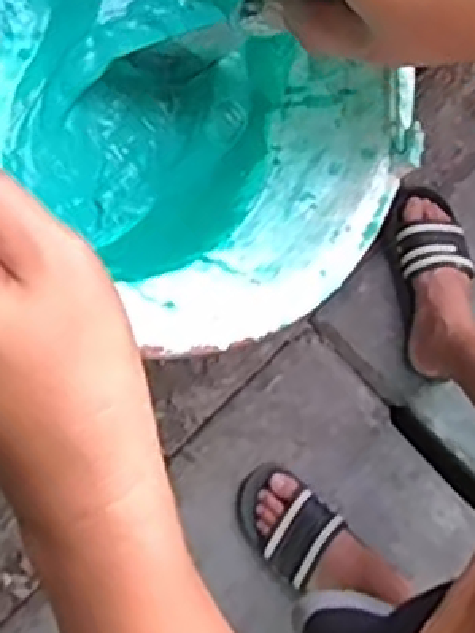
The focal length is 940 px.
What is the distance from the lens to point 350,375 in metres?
1.377

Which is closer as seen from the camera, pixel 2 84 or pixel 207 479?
pixel 2 84

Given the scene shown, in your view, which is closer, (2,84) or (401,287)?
(2,84)

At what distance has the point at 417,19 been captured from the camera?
1.004ft

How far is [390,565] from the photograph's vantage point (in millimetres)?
1333

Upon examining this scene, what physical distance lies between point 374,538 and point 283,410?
208 millimetres

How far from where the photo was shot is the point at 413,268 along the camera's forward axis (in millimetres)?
1325

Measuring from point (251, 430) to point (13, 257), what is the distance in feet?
3.524

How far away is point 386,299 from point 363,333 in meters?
0.061

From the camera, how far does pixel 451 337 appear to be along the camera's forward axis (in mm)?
1223

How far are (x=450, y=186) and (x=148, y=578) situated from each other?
3.835 feet

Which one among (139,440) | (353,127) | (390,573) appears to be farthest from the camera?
(390,573)

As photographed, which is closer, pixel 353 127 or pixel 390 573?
pixel 353 127

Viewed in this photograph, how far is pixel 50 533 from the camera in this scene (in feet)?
0.987

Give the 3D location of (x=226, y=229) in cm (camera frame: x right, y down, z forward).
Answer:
(-0.5, -4.1, 43.6)

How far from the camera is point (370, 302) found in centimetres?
137.5

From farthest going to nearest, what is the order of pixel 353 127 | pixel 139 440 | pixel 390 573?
pixel 390 573, pixel 353 127, pixel 139 440

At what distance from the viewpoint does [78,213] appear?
47.8 centimetres

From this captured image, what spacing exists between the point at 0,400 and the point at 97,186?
221 mm

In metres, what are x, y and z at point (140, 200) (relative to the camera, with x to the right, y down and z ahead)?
(-0.051, -0.061, 0.492)

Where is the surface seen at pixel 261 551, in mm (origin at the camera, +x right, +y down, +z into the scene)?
(32, 307, 1331)

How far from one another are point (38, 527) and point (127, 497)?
0.099 ft

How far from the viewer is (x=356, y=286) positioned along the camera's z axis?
1.371m
